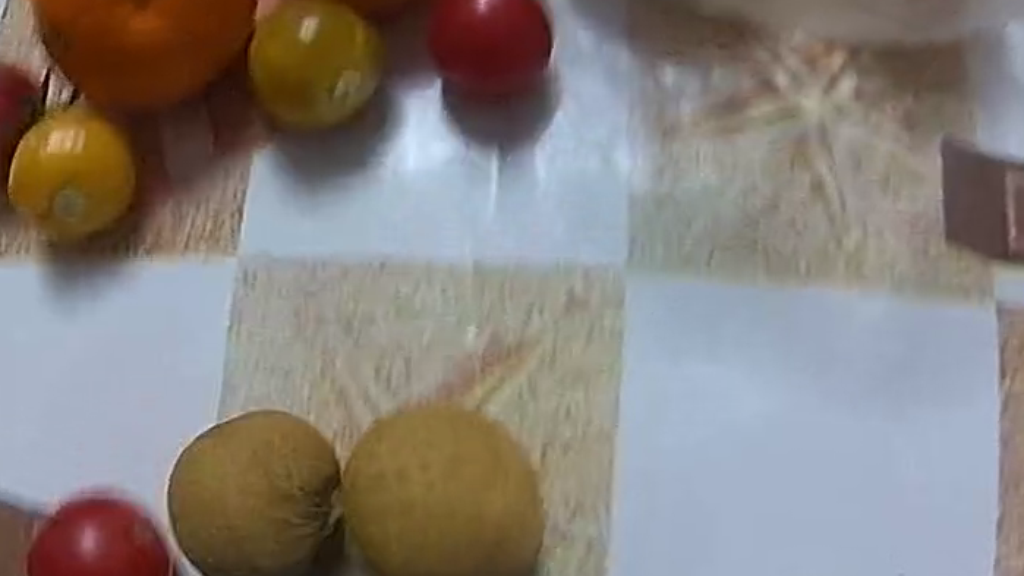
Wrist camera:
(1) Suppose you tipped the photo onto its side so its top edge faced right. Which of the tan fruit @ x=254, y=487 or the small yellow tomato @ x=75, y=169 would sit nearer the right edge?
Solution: the small yellow tomato
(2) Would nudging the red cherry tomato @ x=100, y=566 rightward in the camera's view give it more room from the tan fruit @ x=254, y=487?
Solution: no
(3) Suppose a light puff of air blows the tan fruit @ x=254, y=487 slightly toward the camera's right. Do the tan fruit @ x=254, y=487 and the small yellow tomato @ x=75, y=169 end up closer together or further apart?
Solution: further apart
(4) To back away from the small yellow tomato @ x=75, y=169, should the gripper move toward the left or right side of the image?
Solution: right
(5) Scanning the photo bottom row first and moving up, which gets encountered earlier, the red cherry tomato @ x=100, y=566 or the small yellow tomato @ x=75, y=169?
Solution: the red cherry tomato
